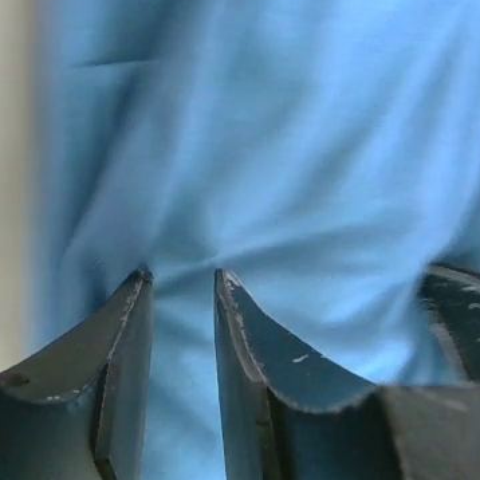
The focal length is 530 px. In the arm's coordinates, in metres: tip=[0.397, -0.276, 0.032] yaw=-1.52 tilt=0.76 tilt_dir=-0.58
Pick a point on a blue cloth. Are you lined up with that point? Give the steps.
Blue cloth: pixel (321, 94)
Where the gripper would land if it went straight down: (175, 279)
Gap right in the picture ≈ 0.041 m
Gap up in the picture ≈ 0.051 m
Picture right, in the arm's axes = (cos(yaw), sin(yaw)) = (cos(-1.52), sin(-1.52)) = (0.051, -0.999)
Picture up, in the arm's axes = (-sin(yaw), cos(yaw)) = (0.999, 0.051)
Move = gap right · picture right + gap up · picture up = 0.041 · (0.051, -0.999) + 0.051 · (0.999, 0.051) = (0.053, -0.038) m
Target = tip + move = (0.397, -0.276) + (0.053, -0.038) = (0.450, -0.314) m
Length of the move = √(0.053² + (-0.038)²) = 0.065 m
Lined up (within 0.02 m)? 0.065 ≥ 0.02, so no
